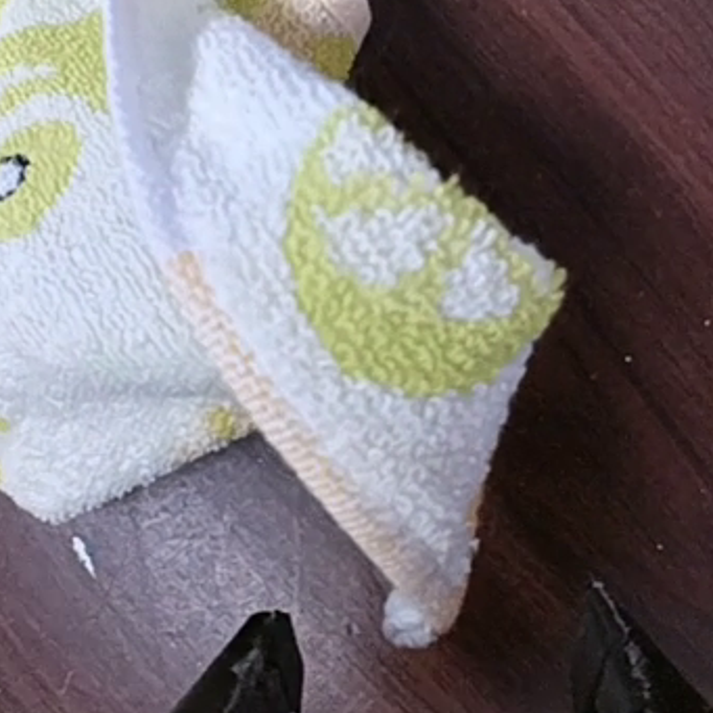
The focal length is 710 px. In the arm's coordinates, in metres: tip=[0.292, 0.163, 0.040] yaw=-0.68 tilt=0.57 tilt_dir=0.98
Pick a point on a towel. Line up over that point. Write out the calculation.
Towel: at (74, 182)
Spot straight below the gripper: (447, 586)
Gap right in the picture ~ -0.053 m
Gap up in the picture ~ 0.068 m
Picture right, in the arm's axes = (cos(yaw), sin(yaw)) = (cos(-0.68), sin(-0.68)) = (0.778, -0.629)
Picture up, in the arm's axes = (-sin(yaw), cos(yaw)) = (0.629, 0.778)
Move = gap right * picture right + gap up * picture up = -0.053 * (0.778, -0.629) + 0.068 * (0.629, 0.778) = (0.002, 0.086) m
Goal = tip + move = (0.292, 0.163) + (0.002, 0.086) = (0.294, 0.249) m
Length of the move = sqrt(0.002**2 + 0.086**2) = 0.086 m
Lined up already (within 0.02 m)? 0.086 >= 0.02, so no
